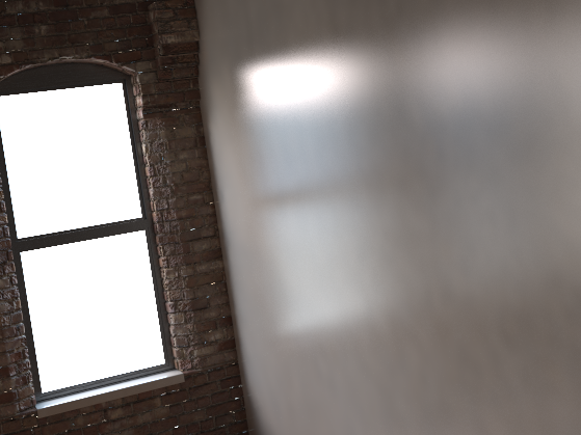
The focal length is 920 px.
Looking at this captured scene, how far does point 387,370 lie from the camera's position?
431cm

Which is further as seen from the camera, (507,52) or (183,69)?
(183,69)

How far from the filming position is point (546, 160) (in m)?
2.99

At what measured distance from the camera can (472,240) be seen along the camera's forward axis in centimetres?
347

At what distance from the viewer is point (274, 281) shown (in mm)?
5455

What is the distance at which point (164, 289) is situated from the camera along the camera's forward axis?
627 centimetres

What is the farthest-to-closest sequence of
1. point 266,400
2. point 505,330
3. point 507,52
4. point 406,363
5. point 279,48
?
point 266,400 > point 279,48 > point 406,363 > point 505,330 > point 507,52

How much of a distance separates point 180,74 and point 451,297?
301 cm

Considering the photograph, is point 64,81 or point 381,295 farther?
point 64,81

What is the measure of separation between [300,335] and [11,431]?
77.7 inches

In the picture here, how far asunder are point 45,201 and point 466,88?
3514 millimetres

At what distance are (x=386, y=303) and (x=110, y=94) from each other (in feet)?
9.27

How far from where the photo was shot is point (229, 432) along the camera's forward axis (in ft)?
20.8

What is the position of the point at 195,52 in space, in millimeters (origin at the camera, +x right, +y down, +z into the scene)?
(-630, -1102, 6092)

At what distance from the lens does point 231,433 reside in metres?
6.34

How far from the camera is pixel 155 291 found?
628cm

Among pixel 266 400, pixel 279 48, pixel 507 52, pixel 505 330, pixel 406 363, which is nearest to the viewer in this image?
pixel 507 52

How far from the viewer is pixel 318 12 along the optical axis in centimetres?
432

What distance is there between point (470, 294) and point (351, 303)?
1070mm

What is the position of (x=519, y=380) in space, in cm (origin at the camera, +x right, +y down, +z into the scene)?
(83, 59, 335)

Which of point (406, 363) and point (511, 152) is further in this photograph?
point (406, 363)

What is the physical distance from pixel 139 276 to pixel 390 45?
3.07m

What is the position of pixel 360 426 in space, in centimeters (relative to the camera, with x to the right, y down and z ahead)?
(35, 105, 469)
